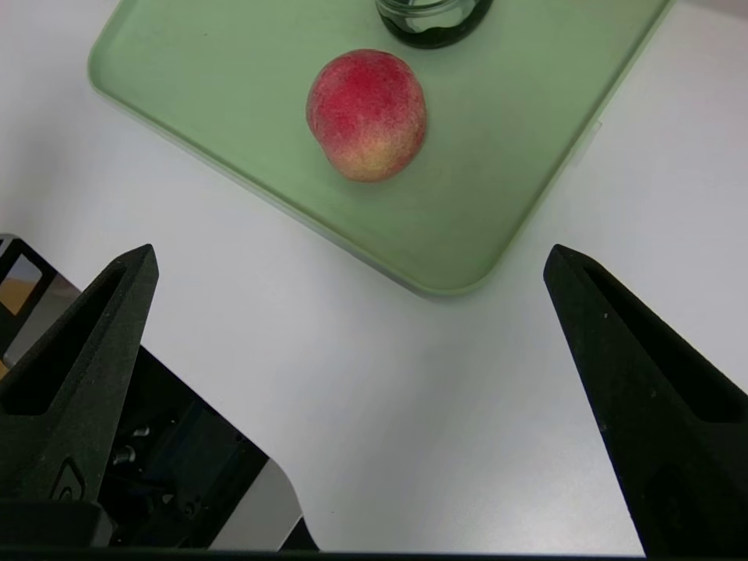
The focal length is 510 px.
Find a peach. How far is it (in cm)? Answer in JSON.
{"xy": [366, 114], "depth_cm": 27.6}
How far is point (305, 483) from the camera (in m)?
0.317
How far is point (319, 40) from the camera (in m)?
0.372
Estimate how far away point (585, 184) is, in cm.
29.5
